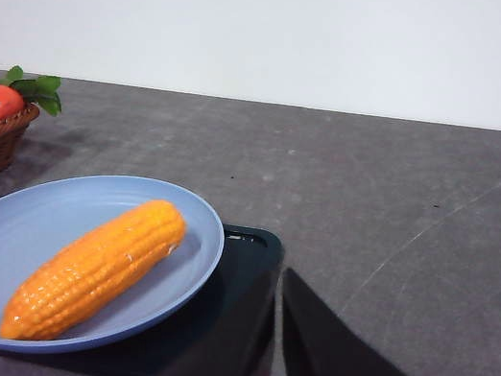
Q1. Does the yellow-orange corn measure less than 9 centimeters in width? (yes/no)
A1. Yes.

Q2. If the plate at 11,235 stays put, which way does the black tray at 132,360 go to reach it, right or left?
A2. Left.

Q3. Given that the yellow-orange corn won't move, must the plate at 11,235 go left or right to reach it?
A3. Right.

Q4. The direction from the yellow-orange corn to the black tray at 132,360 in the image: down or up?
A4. Down.

